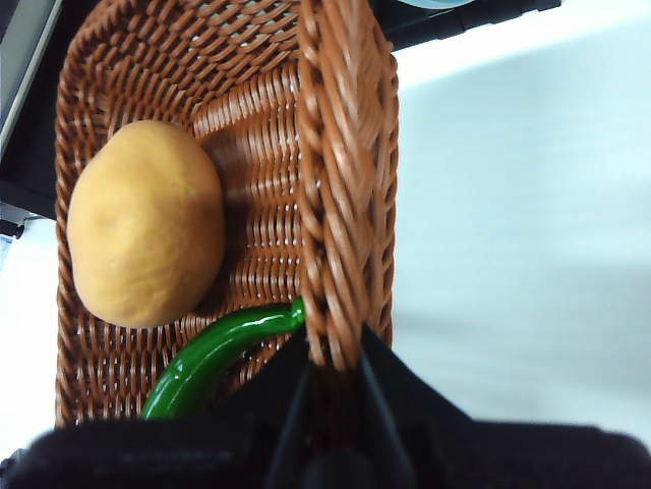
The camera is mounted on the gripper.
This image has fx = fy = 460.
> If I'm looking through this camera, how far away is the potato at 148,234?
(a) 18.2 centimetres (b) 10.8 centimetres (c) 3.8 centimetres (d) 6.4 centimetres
a
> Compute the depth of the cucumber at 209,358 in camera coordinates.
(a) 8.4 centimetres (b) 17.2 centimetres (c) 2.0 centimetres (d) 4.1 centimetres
b
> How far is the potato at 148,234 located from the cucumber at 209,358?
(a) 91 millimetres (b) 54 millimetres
b
